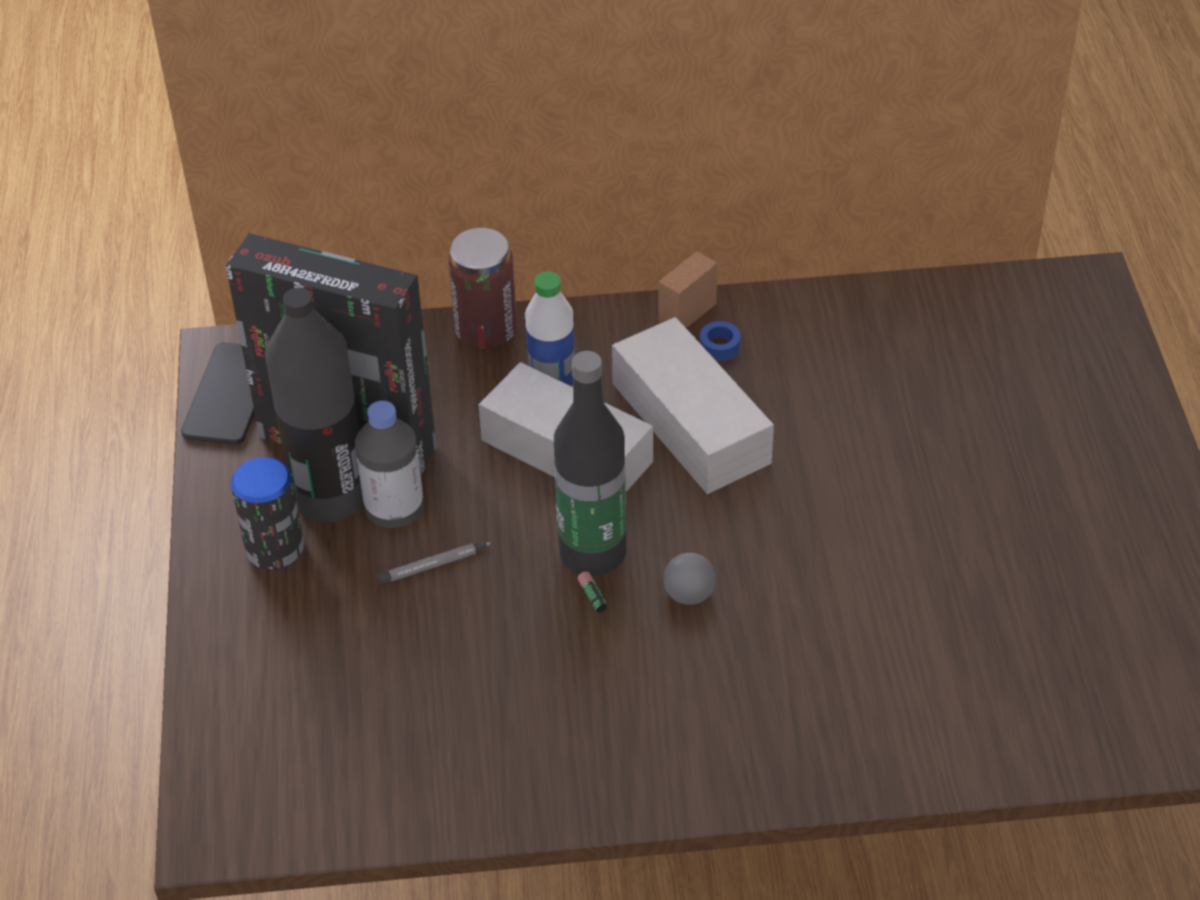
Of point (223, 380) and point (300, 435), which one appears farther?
point (223, 380)

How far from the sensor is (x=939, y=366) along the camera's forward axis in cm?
261.1

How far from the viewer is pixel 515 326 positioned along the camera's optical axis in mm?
2650

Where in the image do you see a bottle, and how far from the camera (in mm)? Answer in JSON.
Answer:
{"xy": [389, 468], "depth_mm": 2379}

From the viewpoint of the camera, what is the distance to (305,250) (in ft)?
7.744

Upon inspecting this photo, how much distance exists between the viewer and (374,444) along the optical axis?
7.771ft

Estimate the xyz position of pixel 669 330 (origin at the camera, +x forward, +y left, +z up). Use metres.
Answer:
(2.565, -0.083, 0.142)

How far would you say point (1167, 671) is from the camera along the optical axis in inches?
90.48

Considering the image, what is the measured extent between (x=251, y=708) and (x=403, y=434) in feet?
1.120

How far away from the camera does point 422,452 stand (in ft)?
8.178

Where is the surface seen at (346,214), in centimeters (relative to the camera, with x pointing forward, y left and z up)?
(300.6, 35.3, 32.8)

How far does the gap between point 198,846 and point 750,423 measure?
0.774 meters

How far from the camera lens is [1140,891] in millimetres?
2912

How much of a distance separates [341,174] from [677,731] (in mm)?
1060

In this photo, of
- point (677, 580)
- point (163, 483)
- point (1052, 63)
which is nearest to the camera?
point (677, 580)

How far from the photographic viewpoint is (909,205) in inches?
121.97

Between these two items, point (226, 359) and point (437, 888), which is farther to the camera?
point (437, 888)

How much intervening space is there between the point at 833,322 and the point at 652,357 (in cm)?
26.6
